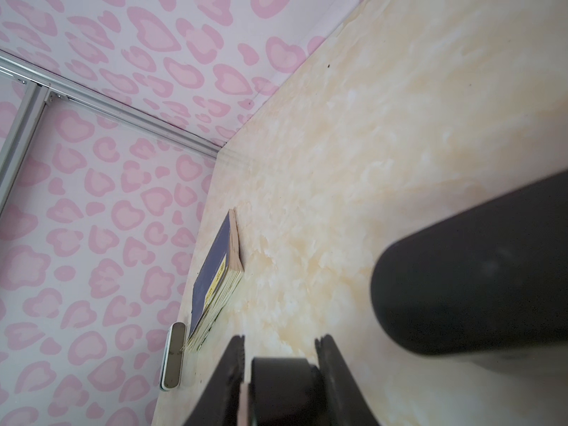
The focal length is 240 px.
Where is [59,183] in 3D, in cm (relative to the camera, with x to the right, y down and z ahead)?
(-51.5, -6.4, 53.8)

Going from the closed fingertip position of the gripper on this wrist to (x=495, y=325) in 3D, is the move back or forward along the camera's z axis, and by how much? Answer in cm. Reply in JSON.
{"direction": "back", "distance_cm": 4.9}

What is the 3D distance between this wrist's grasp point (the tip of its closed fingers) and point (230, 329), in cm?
23.3

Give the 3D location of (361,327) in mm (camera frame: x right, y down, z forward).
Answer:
(46, 64, 145)

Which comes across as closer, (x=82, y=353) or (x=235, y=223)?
(x=235, y=223)

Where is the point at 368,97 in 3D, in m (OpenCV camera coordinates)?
(0.067, -0.085, 0.190)

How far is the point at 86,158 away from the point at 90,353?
43.3 cm

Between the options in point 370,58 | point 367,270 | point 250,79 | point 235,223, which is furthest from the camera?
point 250,79

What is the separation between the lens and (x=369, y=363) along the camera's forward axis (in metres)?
0.135

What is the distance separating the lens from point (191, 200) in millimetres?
685

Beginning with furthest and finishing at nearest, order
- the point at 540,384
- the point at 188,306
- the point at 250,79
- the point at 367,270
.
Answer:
the point at 188,306 > the point at 250,79 > the point at 367,270 > the point at 540,384

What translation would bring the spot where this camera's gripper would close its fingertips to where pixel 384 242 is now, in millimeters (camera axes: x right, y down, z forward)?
(63, -34, 50)

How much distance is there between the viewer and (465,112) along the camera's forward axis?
124mm

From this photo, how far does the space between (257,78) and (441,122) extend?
35.2 cm

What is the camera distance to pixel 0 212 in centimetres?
46.8

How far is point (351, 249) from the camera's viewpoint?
6.52 inches

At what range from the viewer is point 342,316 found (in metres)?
0.158

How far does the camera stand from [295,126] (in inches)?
11.25

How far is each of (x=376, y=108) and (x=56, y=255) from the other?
0.701m

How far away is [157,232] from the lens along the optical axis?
2.090 feet

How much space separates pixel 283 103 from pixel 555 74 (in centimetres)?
28.2

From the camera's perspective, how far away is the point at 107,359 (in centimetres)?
56.8

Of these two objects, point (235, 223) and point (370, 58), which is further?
point (235, 223)

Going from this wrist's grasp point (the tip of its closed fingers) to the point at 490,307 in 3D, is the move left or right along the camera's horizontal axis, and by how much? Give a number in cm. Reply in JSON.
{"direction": "right", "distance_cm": 4.2}

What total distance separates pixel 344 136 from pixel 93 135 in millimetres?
647

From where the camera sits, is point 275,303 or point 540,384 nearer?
point 540,384

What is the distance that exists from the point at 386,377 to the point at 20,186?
0.741m
